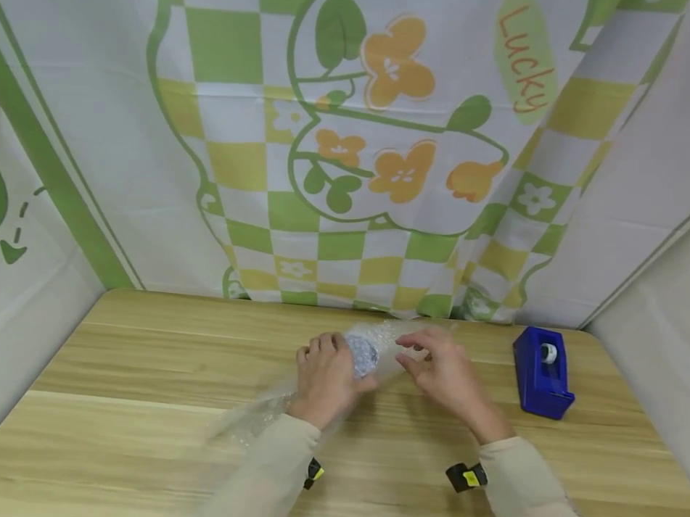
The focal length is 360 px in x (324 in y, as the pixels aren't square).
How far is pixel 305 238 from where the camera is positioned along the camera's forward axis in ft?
1.777

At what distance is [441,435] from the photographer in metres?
0.544

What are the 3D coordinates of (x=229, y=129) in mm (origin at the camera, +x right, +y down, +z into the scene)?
(-137, -169, 413)

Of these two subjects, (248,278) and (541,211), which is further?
(248,278)

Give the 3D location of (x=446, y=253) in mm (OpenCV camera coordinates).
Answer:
(166, -9, 593)

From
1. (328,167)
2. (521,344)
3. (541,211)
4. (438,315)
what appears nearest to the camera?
(328,167)

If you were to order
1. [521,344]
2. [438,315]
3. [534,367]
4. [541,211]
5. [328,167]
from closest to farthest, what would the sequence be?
[328,167], [541,211], [534,367], [521,344], [438,315]

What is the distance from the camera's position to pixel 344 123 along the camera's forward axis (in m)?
0.412

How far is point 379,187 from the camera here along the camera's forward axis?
46.5 cm

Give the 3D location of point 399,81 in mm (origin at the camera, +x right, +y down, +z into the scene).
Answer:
(56, -205, 373)

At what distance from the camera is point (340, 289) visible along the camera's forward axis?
0.689m

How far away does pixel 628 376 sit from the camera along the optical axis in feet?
2.206

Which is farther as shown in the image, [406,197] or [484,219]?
[484,219]

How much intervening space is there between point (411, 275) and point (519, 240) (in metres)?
0.185

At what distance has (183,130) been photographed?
41.2cm

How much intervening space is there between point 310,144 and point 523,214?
0.358 m

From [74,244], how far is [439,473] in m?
0.705

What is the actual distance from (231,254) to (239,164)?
215mm

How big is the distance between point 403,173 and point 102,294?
63.8 centimetres

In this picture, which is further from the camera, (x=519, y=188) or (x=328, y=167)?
(x=519, y=188)

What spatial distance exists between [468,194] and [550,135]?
137 millimetres

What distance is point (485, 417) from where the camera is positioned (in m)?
0.410

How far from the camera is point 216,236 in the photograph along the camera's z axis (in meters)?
0.578
